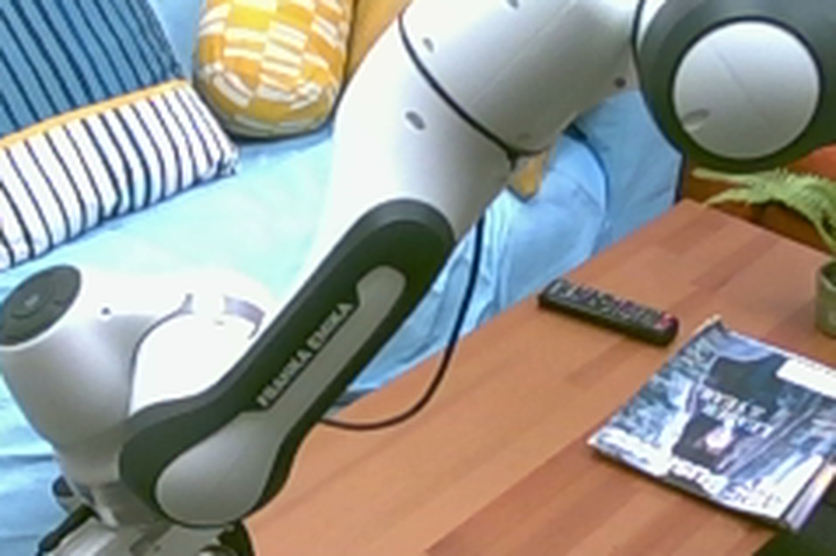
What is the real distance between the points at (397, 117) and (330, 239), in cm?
7.6
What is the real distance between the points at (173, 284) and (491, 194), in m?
0.23
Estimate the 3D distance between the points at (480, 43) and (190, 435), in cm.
27.4
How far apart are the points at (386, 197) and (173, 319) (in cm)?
19.2
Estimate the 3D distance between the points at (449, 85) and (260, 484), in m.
0.26
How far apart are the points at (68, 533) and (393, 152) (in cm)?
37.7
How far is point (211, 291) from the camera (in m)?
0.88
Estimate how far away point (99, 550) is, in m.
0.95
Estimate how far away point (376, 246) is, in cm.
74.5
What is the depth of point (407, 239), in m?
0.75
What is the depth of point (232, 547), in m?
1.05
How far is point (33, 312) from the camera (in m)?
0.85
